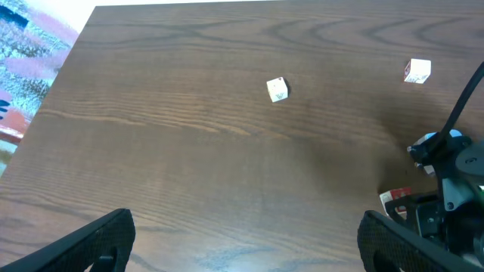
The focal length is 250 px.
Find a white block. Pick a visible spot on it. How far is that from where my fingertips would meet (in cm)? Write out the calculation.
Where the fingertips would meet: at (241, 223), depth ≈ 9.5 cm
White block: at (417, 69), depth ≈ 41.4 cm
Ahead = object depth − fingertip depth = 41.4 − 9.5 = 31.9 cm
Right of the fingertips ≈ 29.6 cm
Down from the fingertips ≈ -14.8 cm
Total distance = √(ahead² + right² + down²) = √(31.9² + 29.6² + (-14.8)²) = 46.0 cm
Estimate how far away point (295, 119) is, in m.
0.45
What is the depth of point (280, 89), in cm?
44.4
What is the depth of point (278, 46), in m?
0.52
